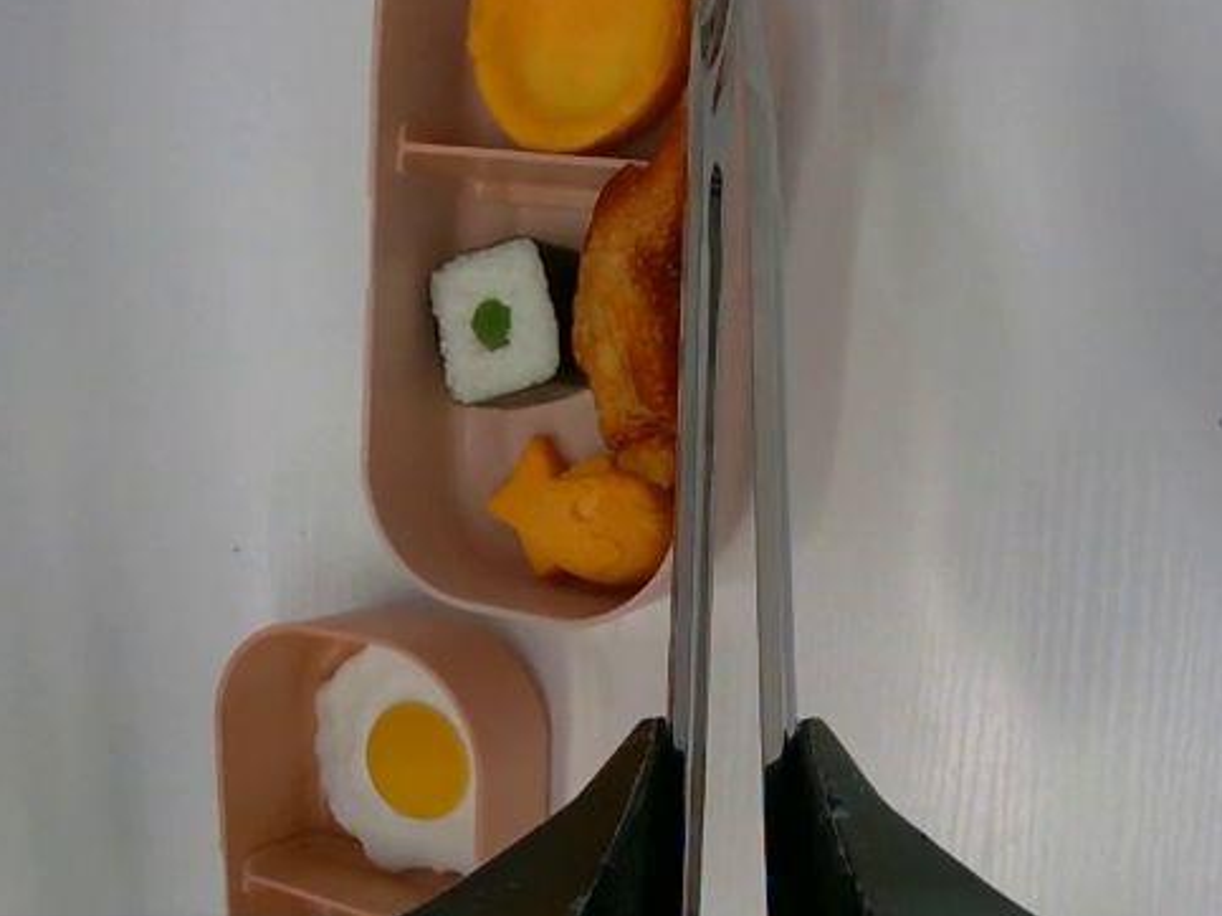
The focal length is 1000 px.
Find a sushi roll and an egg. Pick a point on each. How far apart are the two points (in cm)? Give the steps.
Sushi roll: pixel (499, 299), depth ≈ 27.1 cm
Egg: pixel (393, 745), depth ≈ 32.7 cm
Offset in the image plane ≈ 13.9 cm
Depth offset = 32.7 - 27.1 = 5.6 cm
Distance = √(offset in the image plane² + depth offset²) = √(13.9² + 5.6²) = 15.0 cm
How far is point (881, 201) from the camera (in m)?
0.257
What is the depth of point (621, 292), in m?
0.250
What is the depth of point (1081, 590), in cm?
25.6
